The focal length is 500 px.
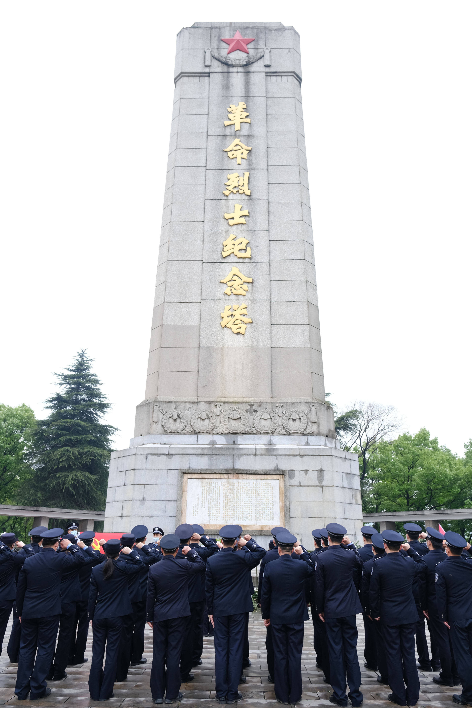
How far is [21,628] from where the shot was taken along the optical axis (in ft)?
18.7

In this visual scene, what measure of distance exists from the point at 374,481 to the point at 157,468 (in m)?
27.1

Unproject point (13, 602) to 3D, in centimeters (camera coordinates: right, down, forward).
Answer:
(-272, 304, 605)

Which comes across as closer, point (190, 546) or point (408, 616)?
point (408, 616)

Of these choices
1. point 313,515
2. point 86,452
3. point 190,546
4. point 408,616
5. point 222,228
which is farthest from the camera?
point 86,452

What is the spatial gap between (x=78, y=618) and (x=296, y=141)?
44.8 ft

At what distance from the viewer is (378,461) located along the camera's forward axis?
109 feet

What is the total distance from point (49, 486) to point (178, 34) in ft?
72.3

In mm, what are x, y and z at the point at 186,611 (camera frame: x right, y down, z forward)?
(-512, 2679, 5152)

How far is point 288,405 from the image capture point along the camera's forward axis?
40.5 ft

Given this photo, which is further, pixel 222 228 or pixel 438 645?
pixel 222 228

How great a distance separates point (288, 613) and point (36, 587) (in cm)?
270

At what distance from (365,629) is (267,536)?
4.80 meters

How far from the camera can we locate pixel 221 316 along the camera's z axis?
13242 mm

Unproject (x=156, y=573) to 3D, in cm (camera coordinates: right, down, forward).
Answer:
(-84, 232, 524)

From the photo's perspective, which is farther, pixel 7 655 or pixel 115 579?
pixel 7 655

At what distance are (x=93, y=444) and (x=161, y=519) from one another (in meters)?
19.4

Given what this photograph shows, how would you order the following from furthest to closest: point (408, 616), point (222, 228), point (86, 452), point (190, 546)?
point (86, 452) → point (222, 228) → point (190, 546) → point (408, 616)

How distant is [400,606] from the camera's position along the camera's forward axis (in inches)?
203

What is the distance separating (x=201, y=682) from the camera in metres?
5.50

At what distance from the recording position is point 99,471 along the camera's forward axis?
2822 cm

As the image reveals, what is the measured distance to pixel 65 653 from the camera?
5750 millimetres

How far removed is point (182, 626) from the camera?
5.17 metres
